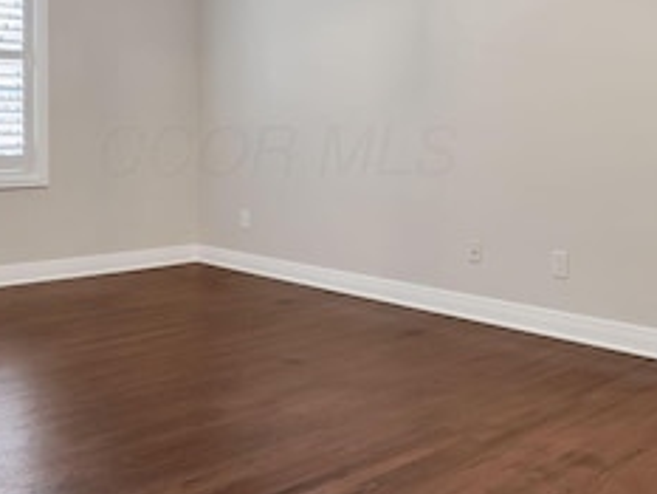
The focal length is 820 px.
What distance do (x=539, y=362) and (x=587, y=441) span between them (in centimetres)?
95

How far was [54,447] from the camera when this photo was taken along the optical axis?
113 inches

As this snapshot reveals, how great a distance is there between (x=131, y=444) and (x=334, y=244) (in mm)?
2813

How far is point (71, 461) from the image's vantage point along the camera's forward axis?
9.02 feet

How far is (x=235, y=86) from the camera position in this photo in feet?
20.0

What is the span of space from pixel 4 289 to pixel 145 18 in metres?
2.22

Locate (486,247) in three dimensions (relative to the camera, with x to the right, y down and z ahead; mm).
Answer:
(862, -19, 4666)

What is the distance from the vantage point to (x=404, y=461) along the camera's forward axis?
2834 millimetres

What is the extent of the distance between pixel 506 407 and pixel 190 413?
1.22 meters

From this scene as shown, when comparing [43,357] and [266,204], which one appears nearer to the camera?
[43,357]

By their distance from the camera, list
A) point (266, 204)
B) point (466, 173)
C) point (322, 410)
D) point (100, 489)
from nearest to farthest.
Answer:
point (100, 489), point (322, 410), point (466, 173), point (266, 204)

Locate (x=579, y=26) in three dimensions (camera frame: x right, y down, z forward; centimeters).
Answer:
(125, -112, 412)

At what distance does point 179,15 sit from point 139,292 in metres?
2.24

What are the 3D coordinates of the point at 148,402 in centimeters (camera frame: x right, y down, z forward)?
(-73, 60, 333)

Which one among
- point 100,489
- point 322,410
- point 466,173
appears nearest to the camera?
point 100,489

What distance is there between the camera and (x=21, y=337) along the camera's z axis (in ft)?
13.9

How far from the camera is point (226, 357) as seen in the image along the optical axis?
3982 millimetres

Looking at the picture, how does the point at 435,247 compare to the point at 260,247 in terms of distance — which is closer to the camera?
the point at 435,247

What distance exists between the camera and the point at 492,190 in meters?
4.59

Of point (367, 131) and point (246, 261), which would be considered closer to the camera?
point (367, 131)

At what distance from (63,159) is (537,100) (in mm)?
3266

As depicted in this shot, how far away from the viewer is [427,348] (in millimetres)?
4177

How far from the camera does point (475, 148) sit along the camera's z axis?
463cm
